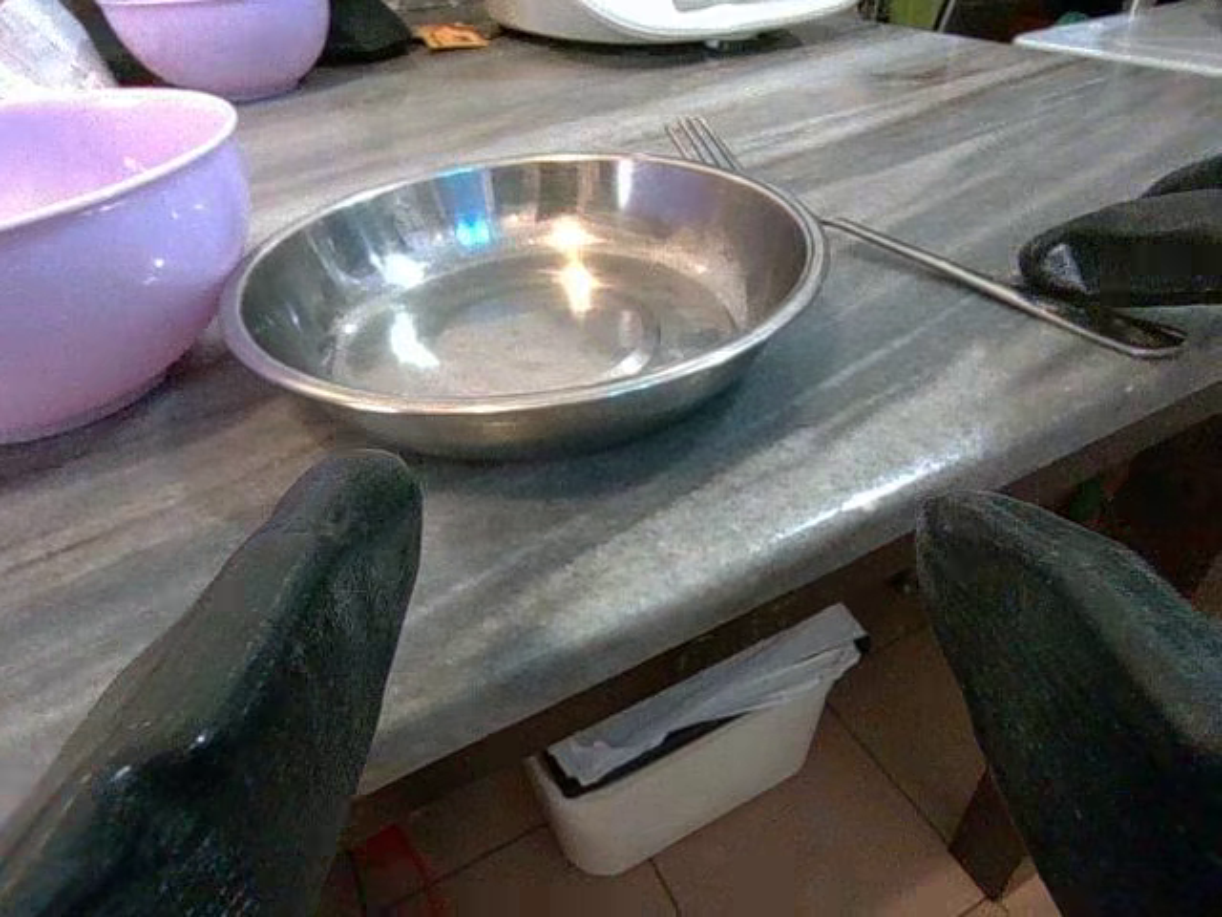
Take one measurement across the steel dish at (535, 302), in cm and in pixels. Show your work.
Physical size ≈ 14.5 cm
Edges: (238, 358), (824, 248)
Apparent size = sqrt((824 - 238)^2 + (358 - 248)^2) = 596 px
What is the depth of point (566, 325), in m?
0.229
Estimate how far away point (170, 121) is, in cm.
22.9
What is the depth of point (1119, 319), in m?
0.215
